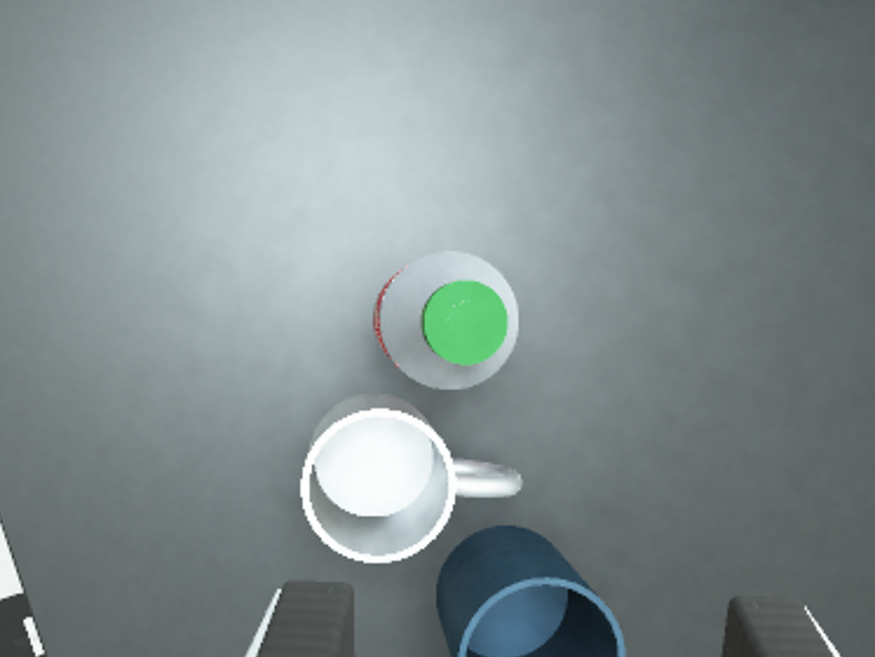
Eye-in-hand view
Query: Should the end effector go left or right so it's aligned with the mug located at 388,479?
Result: left
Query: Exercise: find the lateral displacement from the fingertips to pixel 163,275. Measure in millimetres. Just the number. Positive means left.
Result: +167
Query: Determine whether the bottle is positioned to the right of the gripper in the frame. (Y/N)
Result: N
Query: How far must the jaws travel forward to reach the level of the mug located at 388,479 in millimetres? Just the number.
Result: 319
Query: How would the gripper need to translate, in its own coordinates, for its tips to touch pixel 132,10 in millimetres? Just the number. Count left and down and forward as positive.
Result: +181, -102, +365
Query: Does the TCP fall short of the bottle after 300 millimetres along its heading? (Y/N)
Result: N
